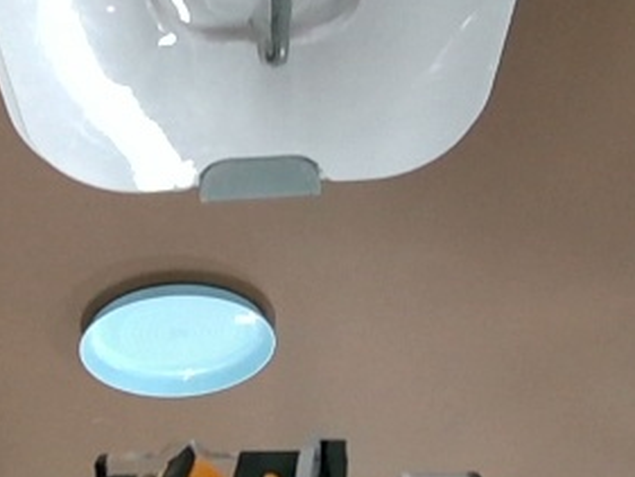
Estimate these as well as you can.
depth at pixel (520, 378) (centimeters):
101.9
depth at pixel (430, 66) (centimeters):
41.7
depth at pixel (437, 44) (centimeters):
40.8
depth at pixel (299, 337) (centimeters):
89.3
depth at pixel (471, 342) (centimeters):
93.7
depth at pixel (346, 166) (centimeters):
46.0
